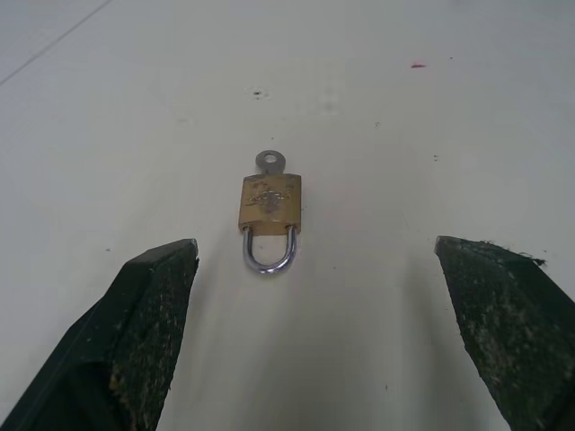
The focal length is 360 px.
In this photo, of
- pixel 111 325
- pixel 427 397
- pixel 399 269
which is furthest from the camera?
pixel 399 269

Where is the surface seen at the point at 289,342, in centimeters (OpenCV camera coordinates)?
(0.1, 4.2, 11.7)

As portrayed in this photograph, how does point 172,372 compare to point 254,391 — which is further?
point 254,391

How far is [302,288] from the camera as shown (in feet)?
0.41

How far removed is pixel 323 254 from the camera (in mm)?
133

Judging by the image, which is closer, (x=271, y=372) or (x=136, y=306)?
(x=136, y=306)

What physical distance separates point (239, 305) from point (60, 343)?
2.70 inches

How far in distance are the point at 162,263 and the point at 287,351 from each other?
0.06 m

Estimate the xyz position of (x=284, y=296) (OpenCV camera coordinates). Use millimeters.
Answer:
(-1, 28, 126)

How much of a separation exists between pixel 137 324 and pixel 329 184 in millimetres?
102

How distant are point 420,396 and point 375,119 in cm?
11.6

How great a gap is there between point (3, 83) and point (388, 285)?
25.9 cm

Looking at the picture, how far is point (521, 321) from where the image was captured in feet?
0.22

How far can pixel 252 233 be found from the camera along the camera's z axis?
138 mm

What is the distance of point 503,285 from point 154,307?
0.233 ft

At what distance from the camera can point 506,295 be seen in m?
0.07

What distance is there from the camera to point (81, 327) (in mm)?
67

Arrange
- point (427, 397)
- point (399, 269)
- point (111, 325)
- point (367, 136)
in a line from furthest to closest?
point (367, 136) > point (399, 269) > point (427, 397) > point (111, 325)

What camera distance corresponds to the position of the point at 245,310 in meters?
0.12

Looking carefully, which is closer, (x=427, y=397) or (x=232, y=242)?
(x=427, y=397)

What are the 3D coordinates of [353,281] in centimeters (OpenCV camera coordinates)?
(2.3, 2.3, 12.6)

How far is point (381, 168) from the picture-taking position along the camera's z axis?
150 millimetres

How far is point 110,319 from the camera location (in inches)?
2.45
